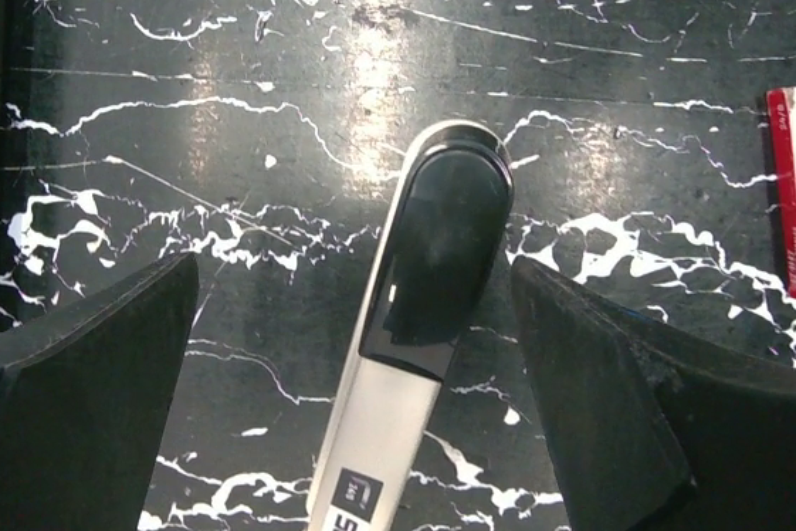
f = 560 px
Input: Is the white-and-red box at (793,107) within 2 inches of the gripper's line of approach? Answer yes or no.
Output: no
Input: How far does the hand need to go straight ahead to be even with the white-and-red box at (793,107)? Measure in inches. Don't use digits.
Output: two inches
